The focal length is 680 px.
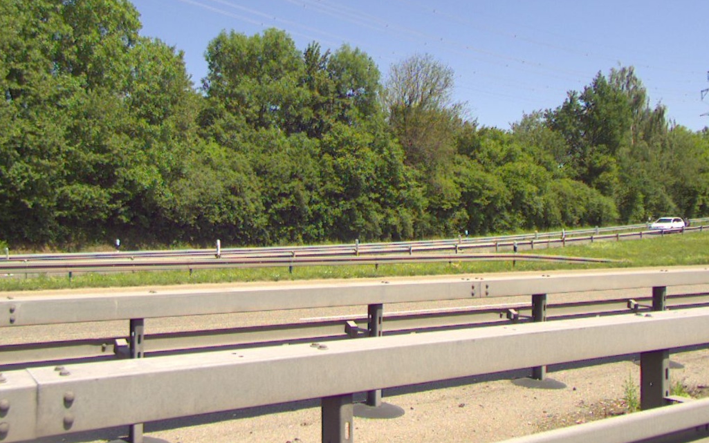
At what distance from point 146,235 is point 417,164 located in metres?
24.9

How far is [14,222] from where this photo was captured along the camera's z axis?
3235cm

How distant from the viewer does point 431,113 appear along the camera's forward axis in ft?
180

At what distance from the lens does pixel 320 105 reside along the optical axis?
51483mm

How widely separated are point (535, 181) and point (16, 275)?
5394 cm

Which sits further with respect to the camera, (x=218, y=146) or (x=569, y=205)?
(x=569, y=205)

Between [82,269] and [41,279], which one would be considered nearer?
[41,279]

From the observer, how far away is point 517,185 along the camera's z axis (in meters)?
61.8

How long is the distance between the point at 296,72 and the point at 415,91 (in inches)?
384

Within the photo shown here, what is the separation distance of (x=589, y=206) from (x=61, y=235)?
55.1m

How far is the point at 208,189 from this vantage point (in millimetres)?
38522

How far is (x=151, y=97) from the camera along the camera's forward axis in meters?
40.6

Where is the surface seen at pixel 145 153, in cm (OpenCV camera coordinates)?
(-1135, -354, 3584)

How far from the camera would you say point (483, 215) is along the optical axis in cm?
5955

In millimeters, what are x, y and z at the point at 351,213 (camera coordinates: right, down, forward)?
(-314, -592, 48304)

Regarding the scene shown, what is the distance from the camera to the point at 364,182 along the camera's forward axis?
4925 cm

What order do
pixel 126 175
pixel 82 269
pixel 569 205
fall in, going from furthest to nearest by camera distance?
pixel 569 205, pixel 126 175, pixel 82 269

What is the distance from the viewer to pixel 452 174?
185ft

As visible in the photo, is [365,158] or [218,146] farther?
[365,158]

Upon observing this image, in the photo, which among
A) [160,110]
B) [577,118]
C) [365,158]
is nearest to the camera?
[160,110]

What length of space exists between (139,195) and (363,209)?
1788 cm

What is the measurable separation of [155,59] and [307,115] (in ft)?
47.5

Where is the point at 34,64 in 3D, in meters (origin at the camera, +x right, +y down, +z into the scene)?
(-16.14, -7.62, 32.65)
